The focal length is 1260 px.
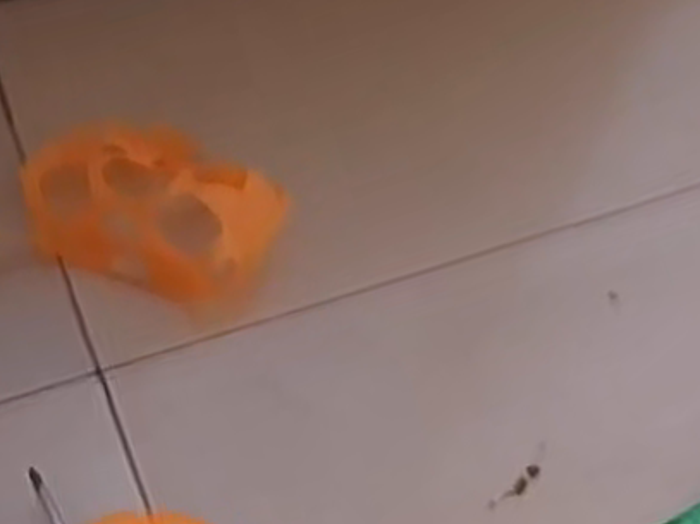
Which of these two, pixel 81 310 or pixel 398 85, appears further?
pixel 398 85

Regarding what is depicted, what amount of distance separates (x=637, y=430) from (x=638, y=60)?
0.956 ft

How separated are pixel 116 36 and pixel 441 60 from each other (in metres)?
0.24

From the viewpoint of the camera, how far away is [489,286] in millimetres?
838

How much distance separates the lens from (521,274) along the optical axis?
847 millimetres

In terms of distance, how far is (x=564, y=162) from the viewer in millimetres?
896

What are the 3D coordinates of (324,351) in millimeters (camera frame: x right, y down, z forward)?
(-17, 57, 808)

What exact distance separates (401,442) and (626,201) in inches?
9.35

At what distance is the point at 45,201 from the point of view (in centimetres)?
79.6

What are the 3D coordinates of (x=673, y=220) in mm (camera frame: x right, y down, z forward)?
(214, -28, 892)

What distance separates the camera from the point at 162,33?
0.91 m

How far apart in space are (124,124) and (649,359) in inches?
14.78

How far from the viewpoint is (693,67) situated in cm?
97.4

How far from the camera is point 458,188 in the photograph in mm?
870

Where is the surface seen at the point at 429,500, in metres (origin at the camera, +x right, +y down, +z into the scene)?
(0.046, 0.143, 0.780)

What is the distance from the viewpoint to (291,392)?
79.6 cm

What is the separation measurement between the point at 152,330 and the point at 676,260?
0.35 meters

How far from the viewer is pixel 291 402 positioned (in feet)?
2.61

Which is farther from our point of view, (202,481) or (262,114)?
(262,114)

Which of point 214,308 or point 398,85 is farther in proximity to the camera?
point 398,85

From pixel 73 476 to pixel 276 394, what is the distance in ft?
0.45
